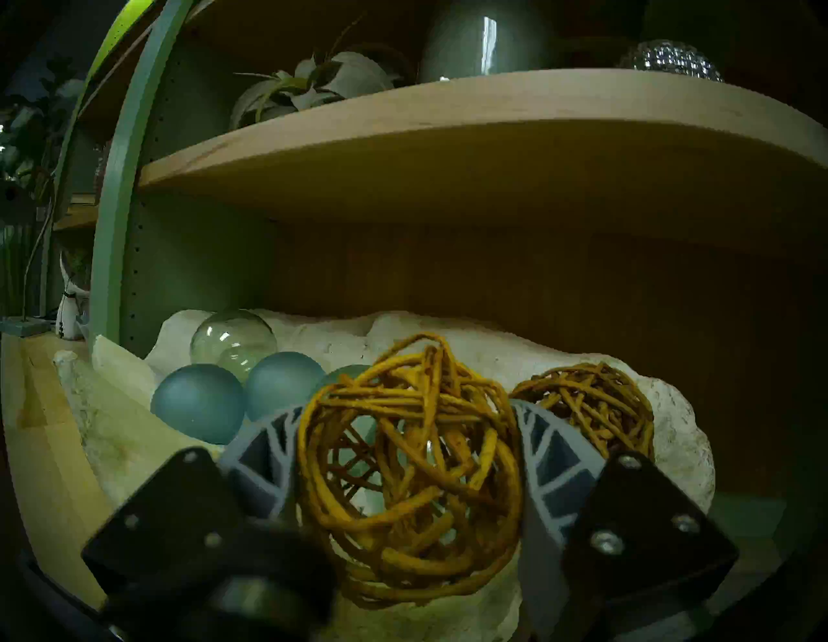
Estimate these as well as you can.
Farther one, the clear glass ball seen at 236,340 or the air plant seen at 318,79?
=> clear glass ball
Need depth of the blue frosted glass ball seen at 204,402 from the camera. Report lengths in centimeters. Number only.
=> 26.0
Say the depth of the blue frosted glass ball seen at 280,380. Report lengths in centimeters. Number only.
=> 31.4
